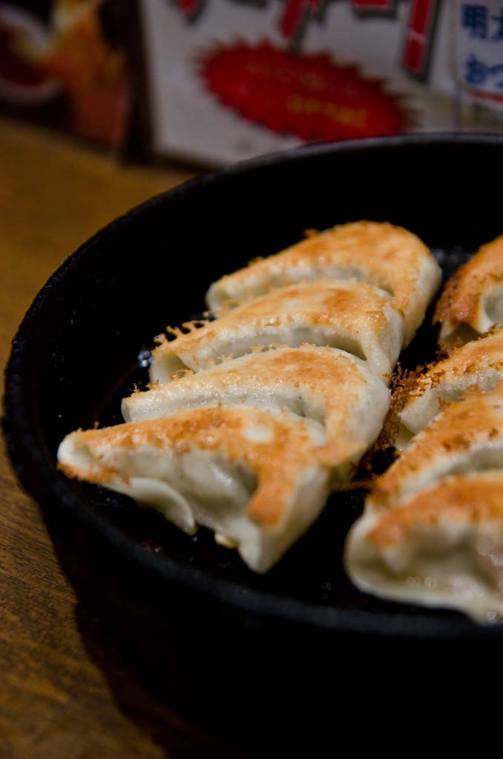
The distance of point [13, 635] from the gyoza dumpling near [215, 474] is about 3 inches.
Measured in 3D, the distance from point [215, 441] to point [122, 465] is 1 inch.
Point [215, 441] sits 12 inches from the camera.
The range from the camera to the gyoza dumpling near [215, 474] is 12 inches.
